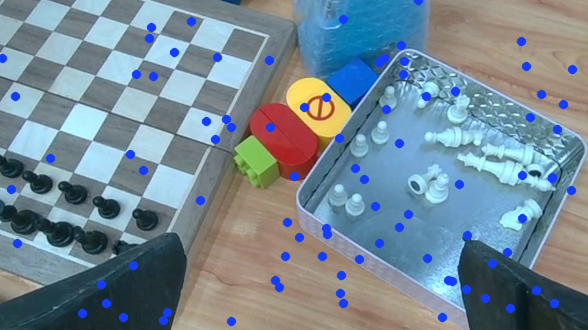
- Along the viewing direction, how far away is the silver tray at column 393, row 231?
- 14.8 inches
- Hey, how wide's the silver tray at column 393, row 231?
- 7.0 inches
